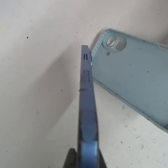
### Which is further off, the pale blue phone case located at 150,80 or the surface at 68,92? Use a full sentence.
In terms of distance to the camera, between the pale blue phone case located at 150,80 and the surface at 68,92 the larger belongs to the surface at 68,92.

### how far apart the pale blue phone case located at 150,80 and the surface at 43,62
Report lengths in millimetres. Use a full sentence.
In the real scene, the pale blue phone case located at 150,80 and the surface at 43,62 are separated by 182 mm, point to point.

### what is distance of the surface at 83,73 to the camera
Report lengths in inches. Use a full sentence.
The range from the camera to the surface at 83,73 is 4.3 in.

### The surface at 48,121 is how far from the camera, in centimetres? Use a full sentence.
From the viewpoint of this photo, the surface at 48,121 is 26.8 cm away.

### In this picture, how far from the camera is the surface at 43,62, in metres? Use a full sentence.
The surface at 43,62 appears at a camera distance of 0.294 m.

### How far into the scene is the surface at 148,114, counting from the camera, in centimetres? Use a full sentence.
Along the camera's viewing axis, the surface at 148,114 is 18.3 cm out.

